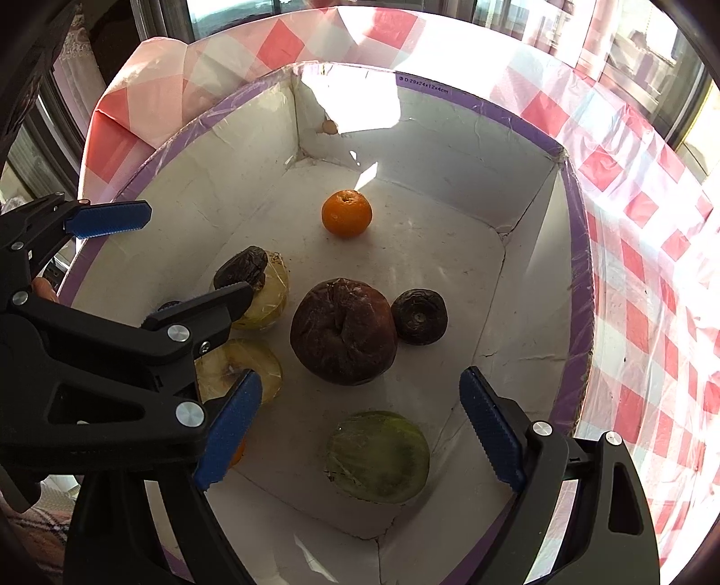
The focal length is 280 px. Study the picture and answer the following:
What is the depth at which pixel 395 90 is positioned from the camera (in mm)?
180

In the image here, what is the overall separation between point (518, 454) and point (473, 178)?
0.221 meters

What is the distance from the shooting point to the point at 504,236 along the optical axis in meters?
0.236

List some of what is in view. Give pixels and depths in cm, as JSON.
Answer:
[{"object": "lone orange", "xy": [347, 213], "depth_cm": 21.6}, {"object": "large shrivelled brown fruit", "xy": [344, 338], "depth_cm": 14.8}, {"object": "green wrapped fruit", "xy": [377, 457], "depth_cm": 13.8}]

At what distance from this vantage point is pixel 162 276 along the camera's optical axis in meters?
0.182

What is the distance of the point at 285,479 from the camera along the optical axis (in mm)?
161

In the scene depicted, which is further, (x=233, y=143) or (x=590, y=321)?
(x=233, y=143)

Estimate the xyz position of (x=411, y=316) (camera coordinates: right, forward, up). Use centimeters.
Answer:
(3.4, 18.8, -1.1)

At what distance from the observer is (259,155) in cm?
22.0

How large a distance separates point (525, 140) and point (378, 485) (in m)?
0.252

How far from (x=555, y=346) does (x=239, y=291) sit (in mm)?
143

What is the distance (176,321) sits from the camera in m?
0.075

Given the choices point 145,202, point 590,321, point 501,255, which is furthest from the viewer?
point 501,255

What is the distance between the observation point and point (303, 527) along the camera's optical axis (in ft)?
0.473

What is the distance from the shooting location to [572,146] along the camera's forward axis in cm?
24.5

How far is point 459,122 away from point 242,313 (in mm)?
207

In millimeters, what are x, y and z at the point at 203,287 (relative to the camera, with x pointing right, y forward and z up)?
(-142, 221, 10)

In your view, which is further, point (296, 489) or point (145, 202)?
point (296, 489)
